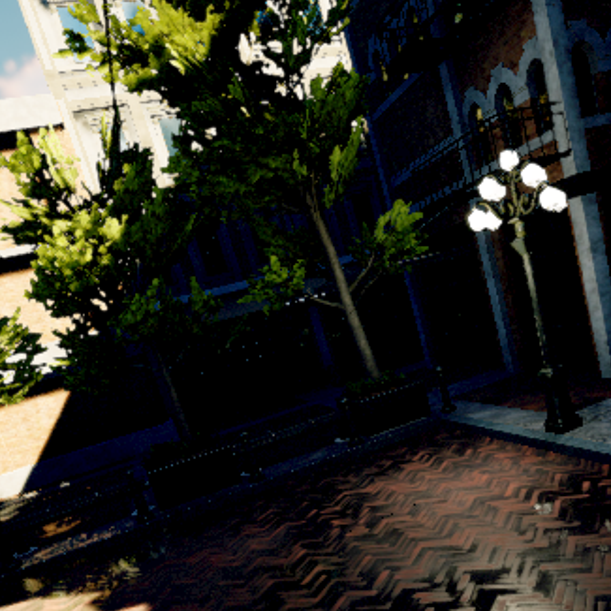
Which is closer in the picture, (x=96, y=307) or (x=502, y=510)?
(x=502, y=510)

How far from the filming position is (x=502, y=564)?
15.9 ft

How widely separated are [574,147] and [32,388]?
1382 cm

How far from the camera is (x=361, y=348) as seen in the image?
10961 millimetres

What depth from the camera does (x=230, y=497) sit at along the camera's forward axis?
944 centimetres

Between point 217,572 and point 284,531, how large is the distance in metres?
1.05

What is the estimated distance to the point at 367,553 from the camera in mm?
5956

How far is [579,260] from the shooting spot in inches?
395

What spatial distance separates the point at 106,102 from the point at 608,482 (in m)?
16.6

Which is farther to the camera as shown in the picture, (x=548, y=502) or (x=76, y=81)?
(x=76, y=81)

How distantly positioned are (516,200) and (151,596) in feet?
21.3

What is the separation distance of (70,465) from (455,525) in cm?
1257

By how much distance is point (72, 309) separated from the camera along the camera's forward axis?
10.0 m

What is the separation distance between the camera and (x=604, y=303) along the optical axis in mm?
9767

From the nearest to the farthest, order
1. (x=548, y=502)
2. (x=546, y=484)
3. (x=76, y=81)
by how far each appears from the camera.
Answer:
(x=548, y=502) < (x=546, y=484) < (x=76, y=81)

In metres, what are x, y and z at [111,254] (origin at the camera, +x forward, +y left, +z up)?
(9.84, 2.82, 0.63)

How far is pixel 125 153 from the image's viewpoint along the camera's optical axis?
35.5 ft

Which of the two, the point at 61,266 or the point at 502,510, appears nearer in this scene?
the point at 502,510

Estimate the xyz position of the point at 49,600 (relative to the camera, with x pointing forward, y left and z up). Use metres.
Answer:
(7.44, 3.17, -3.72)

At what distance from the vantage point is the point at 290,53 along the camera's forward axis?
33.3ft

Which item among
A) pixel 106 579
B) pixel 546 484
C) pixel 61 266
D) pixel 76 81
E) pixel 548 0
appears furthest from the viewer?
pixel 76 81

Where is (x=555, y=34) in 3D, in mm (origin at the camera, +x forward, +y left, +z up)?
(9837, -3929, 4068)

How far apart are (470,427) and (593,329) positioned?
2876mm
